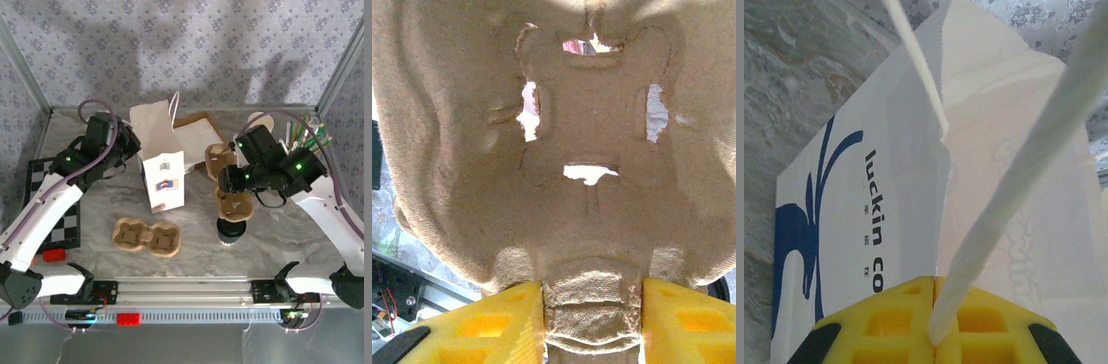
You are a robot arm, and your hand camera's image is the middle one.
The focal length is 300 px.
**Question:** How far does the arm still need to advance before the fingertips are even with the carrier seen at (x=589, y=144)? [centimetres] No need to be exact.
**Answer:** 3 cm.

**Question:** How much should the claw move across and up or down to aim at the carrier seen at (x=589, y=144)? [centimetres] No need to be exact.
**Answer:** Roughly 0 cm left and 4 cm up.

